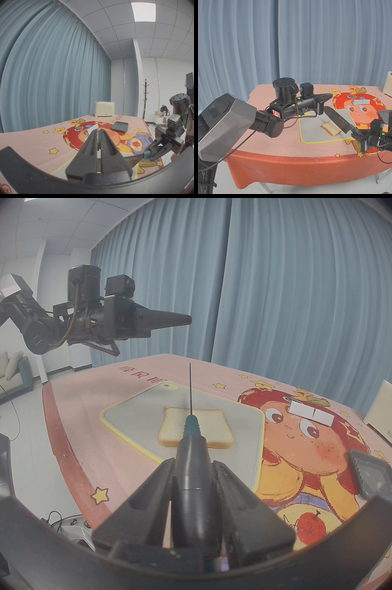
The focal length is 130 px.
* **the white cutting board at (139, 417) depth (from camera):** 0.208 m
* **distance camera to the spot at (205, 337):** 1.041 m
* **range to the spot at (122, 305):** 0.125 m
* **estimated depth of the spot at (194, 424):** 0.094 m
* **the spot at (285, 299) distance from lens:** 0.678 m
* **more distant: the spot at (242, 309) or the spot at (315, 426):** The spot at (242, 309)
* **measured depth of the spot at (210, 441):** 0.166 m
